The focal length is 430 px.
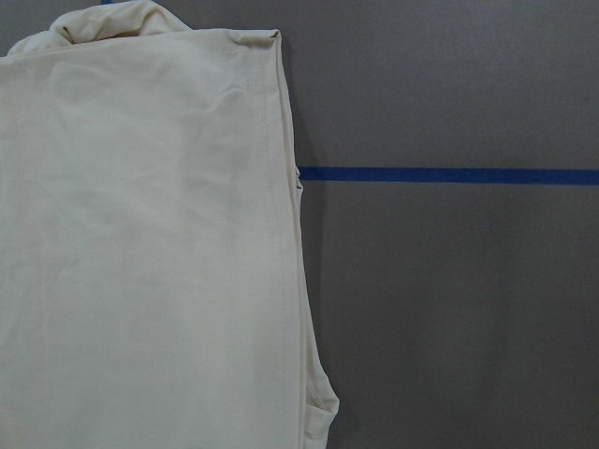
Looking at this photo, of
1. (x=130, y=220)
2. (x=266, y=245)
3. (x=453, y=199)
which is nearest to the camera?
(x=453, y=199)

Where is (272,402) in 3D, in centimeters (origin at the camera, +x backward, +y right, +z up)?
(-30.9, -2.0, -12.9)

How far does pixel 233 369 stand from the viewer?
12.43 inches

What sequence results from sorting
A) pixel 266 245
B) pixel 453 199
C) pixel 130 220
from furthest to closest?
pixel 130 220
pixel 266 245
pixel 453 199

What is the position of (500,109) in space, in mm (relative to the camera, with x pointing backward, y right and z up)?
(-293, 135, 77)

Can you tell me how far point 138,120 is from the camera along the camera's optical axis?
1.112 feet

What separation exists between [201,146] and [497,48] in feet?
0.727

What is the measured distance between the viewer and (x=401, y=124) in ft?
1.003

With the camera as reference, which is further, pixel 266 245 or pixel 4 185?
pixel 4 185

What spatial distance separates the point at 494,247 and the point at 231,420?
22.2 cm

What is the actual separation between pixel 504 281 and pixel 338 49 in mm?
201

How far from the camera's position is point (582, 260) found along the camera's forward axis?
10.97 inches

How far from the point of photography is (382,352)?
30.1 cm

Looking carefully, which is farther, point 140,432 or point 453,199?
point 140,432

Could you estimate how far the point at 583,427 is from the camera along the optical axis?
0.274m

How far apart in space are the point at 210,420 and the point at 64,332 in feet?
0.457

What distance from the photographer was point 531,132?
0.946ft

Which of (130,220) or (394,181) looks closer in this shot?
(394,181)

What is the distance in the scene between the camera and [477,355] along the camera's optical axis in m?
0.289

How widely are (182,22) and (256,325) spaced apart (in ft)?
0.803

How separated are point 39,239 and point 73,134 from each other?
0.300 feet

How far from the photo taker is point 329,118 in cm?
31.7

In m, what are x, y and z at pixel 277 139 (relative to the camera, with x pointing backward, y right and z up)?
(-0.315, -0.017, 0.061)
